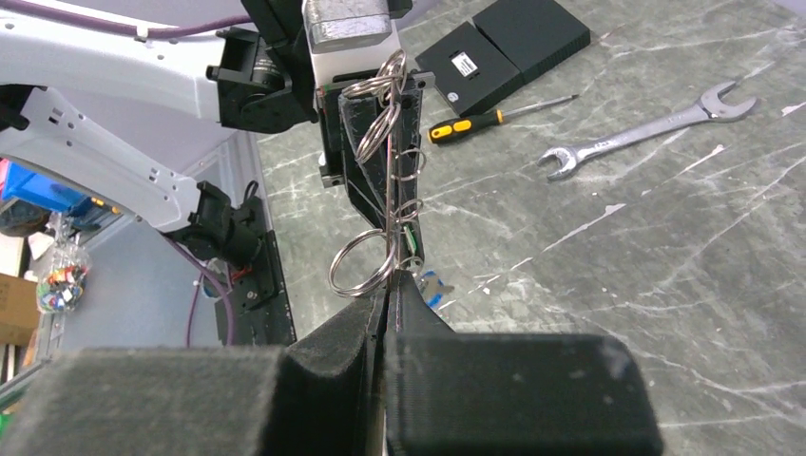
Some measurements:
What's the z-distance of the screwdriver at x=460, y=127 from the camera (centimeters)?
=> approx. 55.3 cm
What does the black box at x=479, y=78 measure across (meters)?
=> approx. 0.100 m
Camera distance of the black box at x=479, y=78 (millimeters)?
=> approx. 576 mm
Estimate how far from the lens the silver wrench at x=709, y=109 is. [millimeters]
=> approx. 440 mm
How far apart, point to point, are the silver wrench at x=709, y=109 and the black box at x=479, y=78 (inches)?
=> approx. 10.9 in
